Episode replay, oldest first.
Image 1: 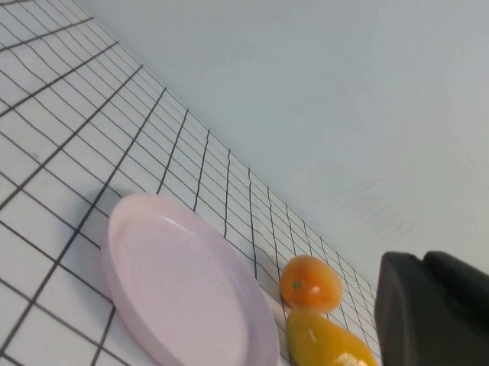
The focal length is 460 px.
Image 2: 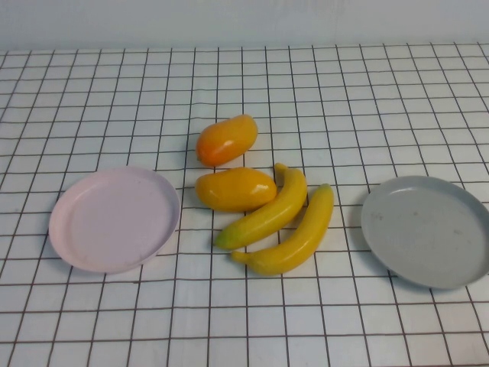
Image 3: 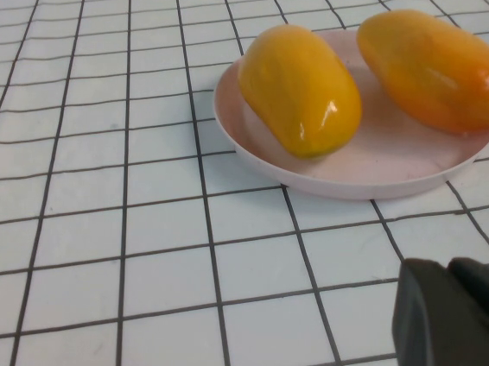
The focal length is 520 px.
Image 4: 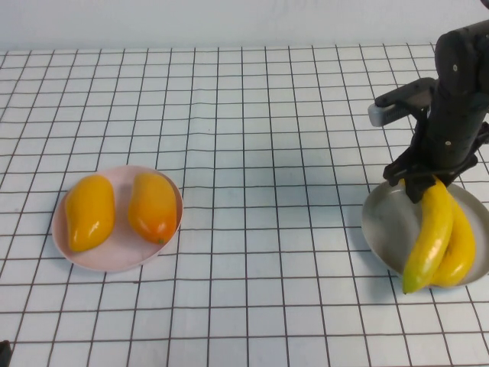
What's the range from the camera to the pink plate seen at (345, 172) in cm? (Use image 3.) 32.2
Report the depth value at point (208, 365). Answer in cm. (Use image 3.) 23.3
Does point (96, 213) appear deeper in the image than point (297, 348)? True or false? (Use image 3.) true
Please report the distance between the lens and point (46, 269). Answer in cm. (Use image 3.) 28.0
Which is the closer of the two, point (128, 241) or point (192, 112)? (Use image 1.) point (128, 241)
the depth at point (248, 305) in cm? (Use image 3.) 25.6
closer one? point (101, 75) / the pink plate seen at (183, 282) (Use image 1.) pink plate seen at (183, 282)
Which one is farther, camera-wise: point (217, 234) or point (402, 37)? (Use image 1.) point (402, 37)
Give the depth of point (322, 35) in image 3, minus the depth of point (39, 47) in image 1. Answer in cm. -7.5
